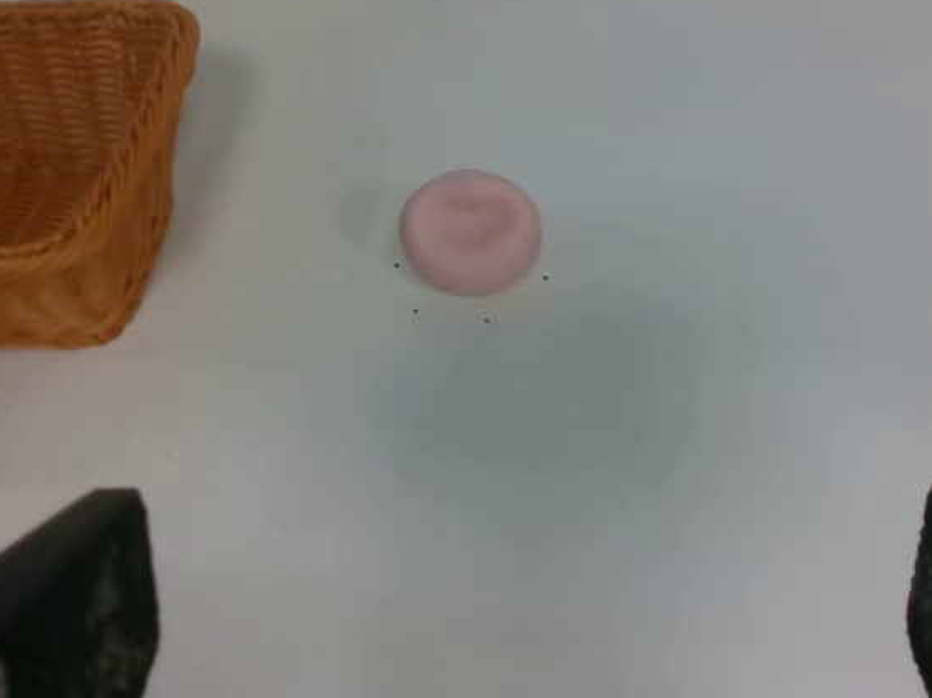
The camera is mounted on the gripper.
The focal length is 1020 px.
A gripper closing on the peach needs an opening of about 6.8 centimeters.
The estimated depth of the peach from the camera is 48.8 centimeters.
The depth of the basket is 55.2 centimeters.
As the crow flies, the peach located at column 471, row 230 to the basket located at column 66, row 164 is 23.1 centimeters.
